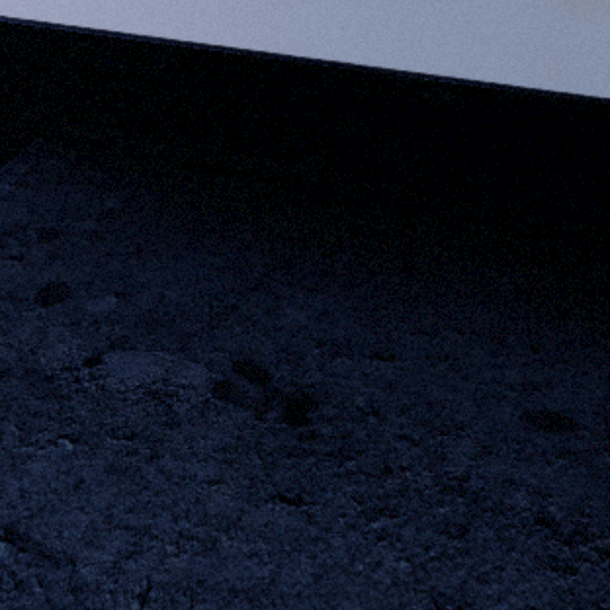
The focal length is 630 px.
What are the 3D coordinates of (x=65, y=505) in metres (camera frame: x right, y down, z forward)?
(-0.80, 0.67, 1.97)

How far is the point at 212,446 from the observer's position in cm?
215

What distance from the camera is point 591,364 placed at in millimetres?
2459

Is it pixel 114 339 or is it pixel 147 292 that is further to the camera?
pixel 147 292

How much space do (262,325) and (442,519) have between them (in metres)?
1.05

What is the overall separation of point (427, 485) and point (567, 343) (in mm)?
901

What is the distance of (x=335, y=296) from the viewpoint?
272 cm

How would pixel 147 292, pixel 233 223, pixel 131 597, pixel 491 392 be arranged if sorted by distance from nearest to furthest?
pixel 131 597, pixel 491 392, pixel 147 292, pixel 233 223

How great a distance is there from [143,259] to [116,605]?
1601mm

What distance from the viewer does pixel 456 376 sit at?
2.40 m

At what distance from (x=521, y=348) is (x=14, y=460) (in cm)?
194

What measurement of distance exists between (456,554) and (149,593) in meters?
0.93

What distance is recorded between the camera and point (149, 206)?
10.5 ft

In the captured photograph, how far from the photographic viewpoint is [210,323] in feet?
8.51

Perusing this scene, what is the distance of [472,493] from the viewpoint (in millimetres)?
2044

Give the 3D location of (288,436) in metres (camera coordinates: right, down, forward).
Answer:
(-0.06, 0.47, 2.19)

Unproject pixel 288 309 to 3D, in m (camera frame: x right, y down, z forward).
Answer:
(-0.08, 0.03, 2.66)

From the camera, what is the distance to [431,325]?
2600mm

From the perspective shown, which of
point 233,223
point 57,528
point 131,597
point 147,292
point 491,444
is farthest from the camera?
point 233,223

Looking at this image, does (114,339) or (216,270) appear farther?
(216,270)

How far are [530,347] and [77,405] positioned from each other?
1.76 meters

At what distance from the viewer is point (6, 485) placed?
2.02 m

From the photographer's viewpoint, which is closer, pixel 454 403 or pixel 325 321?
pixel 454 403
